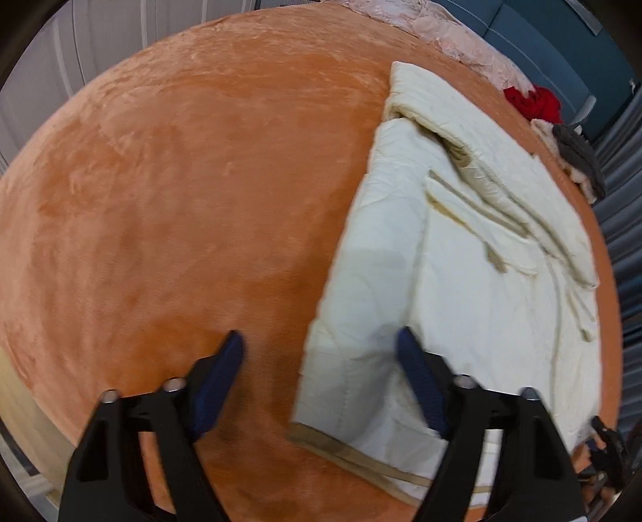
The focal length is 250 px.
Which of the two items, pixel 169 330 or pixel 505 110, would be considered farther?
pixel 505 110

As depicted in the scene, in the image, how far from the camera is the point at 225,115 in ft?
0.578

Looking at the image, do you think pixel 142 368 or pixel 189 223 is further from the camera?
pixel 189 223

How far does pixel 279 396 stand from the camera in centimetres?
11.1

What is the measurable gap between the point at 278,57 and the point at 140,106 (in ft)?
0.659

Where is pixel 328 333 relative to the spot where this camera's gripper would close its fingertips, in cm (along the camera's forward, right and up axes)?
(-2.4, 0.3, 0.6)

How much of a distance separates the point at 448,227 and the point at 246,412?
0.563 ft

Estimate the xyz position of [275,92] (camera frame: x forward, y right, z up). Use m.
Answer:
(0.208, -0.049, 0.184)

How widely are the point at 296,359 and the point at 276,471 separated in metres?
0.063

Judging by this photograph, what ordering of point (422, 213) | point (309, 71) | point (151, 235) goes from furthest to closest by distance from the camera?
point (309, 71) > point (422, 213) > point (151, 235)

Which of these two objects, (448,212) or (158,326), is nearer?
(158,326)

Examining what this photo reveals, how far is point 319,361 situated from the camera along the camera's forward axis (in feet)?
0.334

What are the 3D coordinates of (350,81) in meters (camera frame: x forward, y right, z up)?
(0.261, 0.038, 0.250)

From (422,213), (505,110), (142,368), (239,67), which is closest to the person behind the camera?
(142,368)

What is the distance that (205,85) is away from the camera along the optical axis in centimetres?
18.7

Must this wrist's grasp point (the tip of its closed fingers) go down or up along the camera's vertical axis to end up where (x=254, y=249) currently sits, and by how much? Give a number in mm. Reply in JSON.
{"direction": "up", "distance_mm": 46}

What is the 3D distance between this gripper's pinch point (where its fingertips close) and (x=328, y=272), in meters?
0.037

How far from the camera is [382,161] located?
15.7 cm

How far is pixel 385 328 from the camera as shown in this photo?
0.368ft

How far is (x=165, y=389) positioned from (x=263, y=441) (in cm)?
6.0

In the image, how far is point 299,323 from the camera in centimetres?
13.0

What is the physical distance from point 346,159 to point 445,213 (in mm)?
91

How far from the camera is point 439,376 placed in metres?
0.075

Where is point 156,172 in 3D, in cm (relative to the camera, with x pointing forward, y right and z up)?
(13.7, -11.7, 6.8)

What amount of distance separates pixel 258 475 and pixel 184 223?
147 mm

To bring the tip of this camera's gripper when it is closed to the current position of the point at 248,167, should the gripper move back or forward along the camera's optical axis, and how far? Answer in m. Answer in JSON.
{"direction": "forward", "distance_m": 0.030}

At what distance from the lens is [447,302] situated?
132 millimetres
